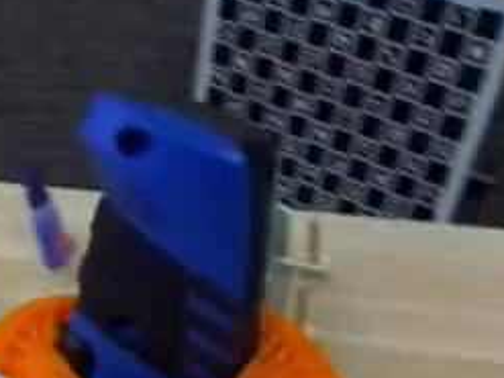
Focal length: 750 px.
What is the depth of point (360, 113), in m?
1.625
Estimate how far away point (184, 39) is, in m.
2.341
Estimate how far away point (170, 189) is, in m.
0.156
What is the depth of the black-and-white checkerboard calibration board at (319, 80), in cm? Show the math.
Actual size ~ 65.9 cm
Opposite edges: (199, 51), (490, 122)
Apparent size = sqrt((490 - 199)**2 + (122 - 51)**2) = 300 px
Depth = focal length * actual size / apparent size = 750 * 65.9 / 300 = 164.8 cm
